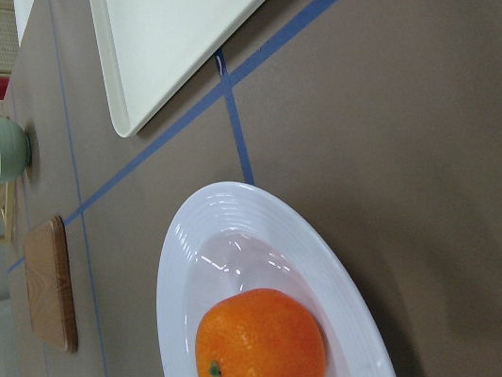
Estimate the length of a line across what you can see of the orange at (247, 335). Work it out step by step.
Physical size ≈ 7.0 cm
Edges: (197, 335), (321, 335)
Size in the image = 321 − 197 = 124 px
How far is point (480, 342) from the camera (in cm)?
17.7
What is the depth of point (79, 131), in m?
0.604
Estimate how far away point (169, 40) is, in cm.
37.0
